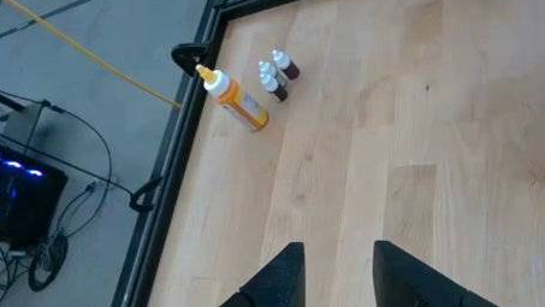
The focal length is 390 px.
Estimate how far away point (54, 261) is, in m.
2.034
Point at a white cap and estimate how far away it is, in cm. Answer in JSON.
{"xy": [282, 60], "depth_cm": 49.5}
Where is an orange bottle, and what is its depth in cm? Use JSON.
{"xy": [234, 99], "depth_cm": 46.4}
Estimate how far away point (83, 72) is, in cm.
271.7
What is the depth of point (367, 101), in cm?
45.1
